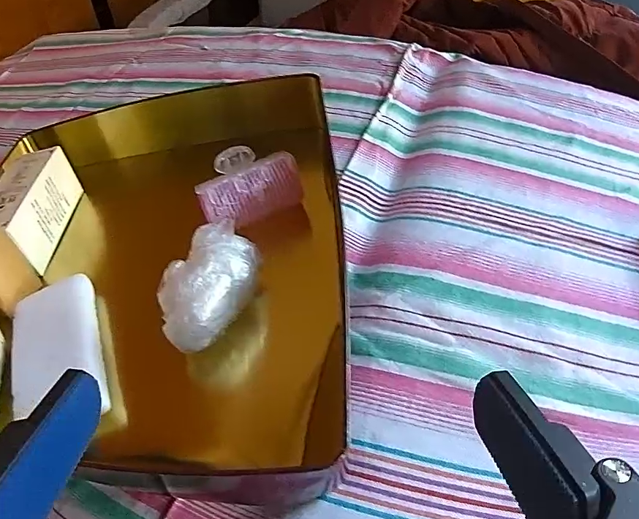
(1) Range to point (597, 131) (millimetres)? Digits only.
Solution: 336
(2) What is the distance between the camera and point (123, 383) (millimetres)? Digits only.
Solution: 227
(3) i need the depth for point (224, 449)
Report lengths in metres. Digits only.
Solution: 0.202
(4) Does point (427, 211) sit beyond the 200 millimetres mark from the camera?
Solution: Yes
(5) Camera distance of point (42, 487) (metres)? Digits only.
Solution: 0.071
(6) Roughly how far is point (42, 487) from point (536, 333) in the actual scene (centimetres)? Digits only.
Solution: 23.4
